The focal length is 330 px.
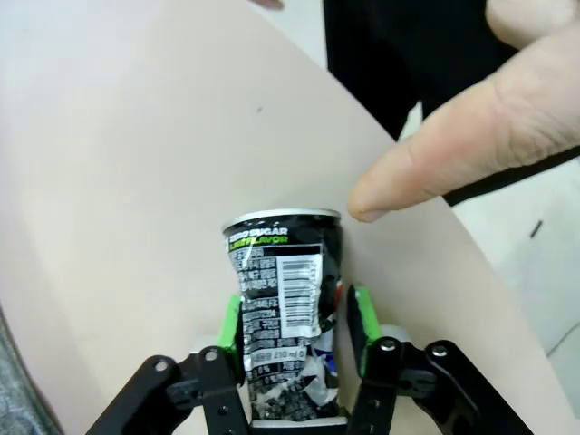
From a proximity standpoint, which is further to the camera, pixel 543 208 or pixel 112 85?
pixel 543 208

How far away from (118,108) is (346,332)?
0.195 m

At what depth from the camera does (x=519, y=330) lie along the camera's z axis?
0.473 ft

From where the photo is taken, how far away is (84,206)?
18.0 centimetres

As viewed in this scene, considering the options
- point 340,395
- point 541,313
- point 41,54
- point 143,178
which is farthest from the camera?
point 541,313

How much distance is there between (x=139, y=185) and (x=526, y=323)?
0.234 m

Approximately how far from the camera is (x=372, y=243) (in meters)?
0.161

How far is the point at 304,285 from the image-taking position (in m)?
0.119

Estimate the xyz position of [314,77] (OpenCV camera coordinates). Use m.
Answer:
(0.016, -0.088, 0.180)

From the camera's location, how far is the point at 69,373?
16.2 centimetres

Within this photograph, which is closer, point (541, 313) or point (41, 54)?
point (41, 54)

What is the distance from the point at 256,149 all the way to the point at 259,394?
122 mm

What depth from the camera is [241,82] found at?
184 mm

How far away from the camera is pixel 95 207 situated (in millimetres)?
179

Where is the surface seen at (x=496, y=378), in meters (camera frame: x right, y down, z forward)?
(0.113, 0.082, 0.141)

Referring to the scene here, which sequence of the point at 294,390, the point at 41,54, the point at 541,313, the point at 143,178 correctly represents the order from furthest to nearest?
the point at 541,313, the point at 41,54, the point at 143,178, the point at 294,390

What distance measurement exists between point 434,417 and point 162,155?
185 mm

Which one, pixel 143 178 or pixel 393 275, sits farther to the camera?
pixel 143 178

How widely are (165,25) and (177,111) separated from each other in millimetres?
83

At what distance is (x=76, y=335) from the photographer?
6.54 inches

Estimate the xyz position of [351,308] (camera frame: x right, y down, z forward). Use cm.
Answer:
(2.8, 3.5, 13.9)

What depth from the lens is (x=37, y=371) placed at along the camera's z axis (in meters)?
0.164

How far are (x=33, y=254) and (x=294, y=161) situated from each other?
18.5cm
